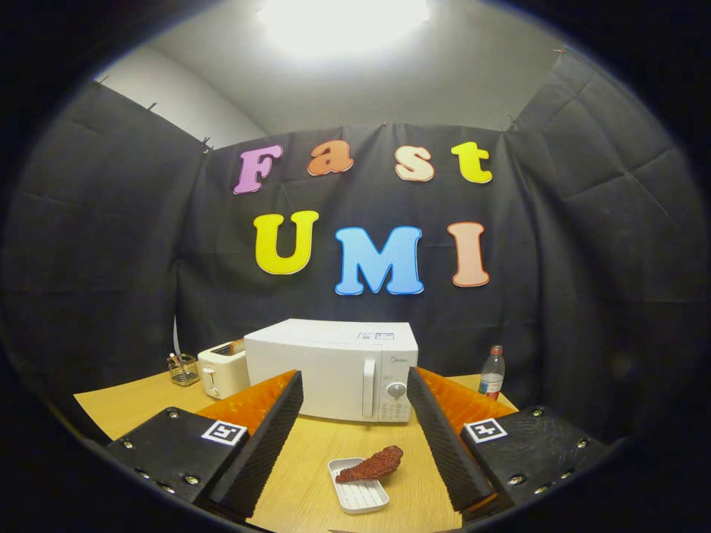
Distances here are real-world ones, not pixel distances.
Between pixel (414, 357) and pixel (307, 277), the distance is 63.0 centimeters.
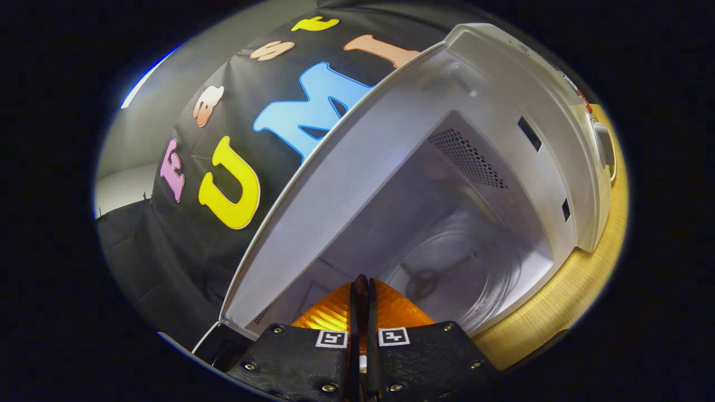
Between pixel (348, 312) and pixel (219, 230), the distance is 69.0 centimeters.
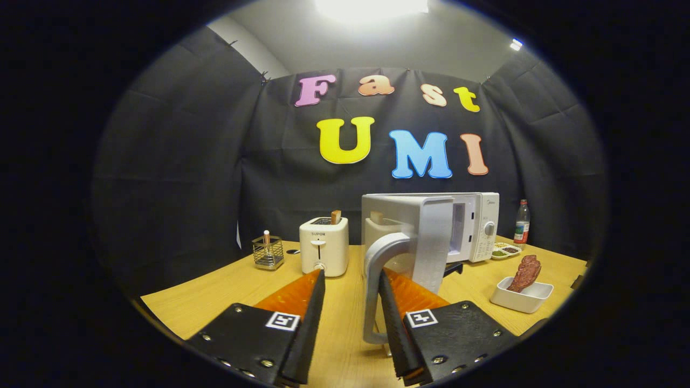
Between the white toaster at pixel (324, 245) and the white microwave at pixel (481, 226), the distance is 42.6 centimeters.
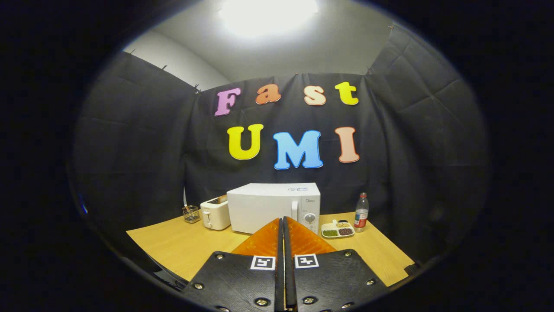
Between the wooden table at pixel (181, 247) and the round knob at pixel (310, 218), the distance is 55.9 centimeters.
